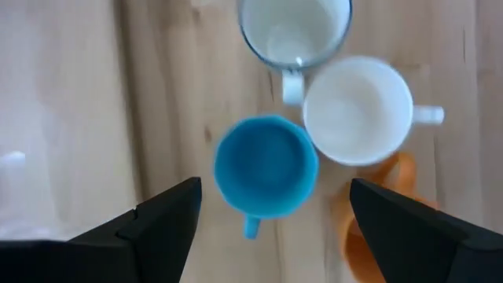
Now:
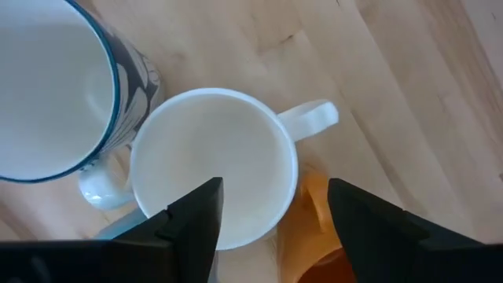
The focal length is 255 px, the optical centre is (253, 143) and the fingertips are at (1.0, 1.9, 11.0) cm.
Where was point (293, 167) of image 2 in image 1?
[402, 135]
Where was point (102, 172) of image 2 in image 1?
[301, 80]
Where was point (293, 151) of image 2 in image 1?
[408, 127]
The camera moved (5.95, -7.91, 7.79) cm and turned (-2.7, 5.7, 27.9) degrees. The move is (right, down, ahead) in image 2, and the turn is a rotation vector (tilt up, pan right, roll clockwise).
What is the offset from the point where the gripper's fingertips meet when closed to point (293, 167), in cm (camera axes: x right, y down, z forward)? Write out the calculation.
In image 1: (402, 135)
Lens distortion: small
Corrected for the turn = (402, 135) rotated by (2.7, -5.7, -27.9) degrees = (349, 64)
Disparity in y = 64 - 167 = -103 px
Pixels from centre = 64 - 143 = -79 px
Depth = (focal length * move down - pixels from centre * move ahead) / disparity = (255 * (-7.91) - (-79) * 7.79) / (-103) = (-2017.05 - (-615.41)) / (-103) = -1401.64 / (-103) = 13.6 cm
Right of the camera = (x - centre x) * depth / focal length = (293 - 253) * 13.6 / 255 = 2.1 cm
Down from the camera = (y - centre y) * depth / focal length = (167 - 143) * 13.6 / 255 = 1.3 cm
Offset = (right, down, depth) - fingertips = (2.1, 1.3, 13.6) - (1.0, 1.9, 11.0) = (1.1, -0.6, 2.6) cm
Between the fingers? no
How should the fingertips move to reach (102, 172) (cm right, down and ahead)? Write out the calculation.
In image 1: (301, 80)
Lens distortion: small
Corrected for the turn = (301, 80) rotated by (2.7, -5.7, -27.9) degrees = (239, 59)
Disparity in x = 239 - 102 = 137 px
Pixels from centre = 239 - 253 = -14 px
Depth = (focal length * move right - pixels from centre * move ahead) / disparity = (255 * 5.95 - (-14) * 7.79) / 137 = (1517.25 - (-109.06)) / 137 = 1626.31 / 137 = 11.9 cm
Right of the camera = (x - centre x) * depth / focal length = (102 - 253) * 11.9 / 255 = -7.0 cm
Down from the camera = (y - centre y) * depth / focal length = (172 - 143) * 11.9 / 255 = 1.4 cm
Offset = (right, down, depth) - fingertips = (-7.0, 1.4, 11.9) - (1.0, 1.9, 11.0) = (-8.0, -0.5, 0.9) cm
Between the fingers? no
